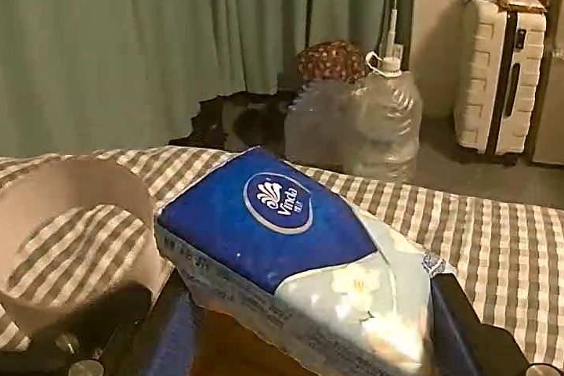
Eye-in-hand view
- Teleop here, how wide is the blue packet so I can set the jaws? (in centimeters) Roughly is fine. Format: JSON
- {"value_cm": 4}
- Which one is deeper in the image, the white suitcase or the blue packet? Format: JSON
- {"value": "white suitcase"}
